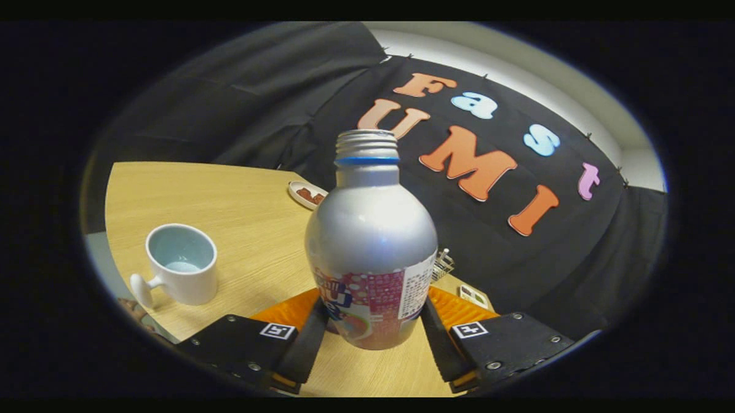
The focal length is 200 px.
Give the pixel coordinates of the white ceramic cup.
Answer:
(180,262)

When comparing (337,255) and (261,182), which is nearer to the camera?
(337,255)

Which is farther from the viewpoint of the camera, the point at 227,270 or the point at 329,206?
the point at 227,270

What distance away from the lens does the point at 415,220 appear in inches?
3.44

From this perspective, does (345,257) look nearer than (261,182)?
Yes

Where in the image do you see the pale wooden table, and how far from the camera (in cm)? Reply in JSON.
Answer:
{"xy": [227, 192], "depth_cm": 42.2}

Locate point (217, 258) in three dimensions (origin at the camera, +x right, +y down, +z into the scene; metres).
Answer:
(-0.241, 0.092, 0.238)

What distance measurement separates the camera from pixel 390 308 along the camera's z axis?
0.089 m

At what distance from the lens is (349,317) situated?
0.094 metres

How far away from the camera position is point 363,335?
0.331 feet

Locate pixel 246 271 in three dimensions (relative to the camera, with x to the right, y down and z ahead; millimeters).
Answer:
(-199, 121, 263)

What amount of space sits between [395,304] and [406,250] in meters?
0.037

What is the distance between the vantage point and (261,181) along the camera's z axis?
25.05 inches

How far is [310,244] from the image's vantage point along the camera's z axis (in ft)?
0.294

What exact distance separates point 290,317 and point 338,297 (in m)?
0.034

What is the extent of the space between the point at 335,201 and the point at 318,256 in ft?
0.098

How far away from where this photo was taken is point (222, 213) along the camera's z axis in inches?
13.39

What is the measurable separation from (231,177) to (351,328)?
1.977 feet

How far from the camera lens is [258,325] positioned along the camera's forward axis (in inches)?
2.57
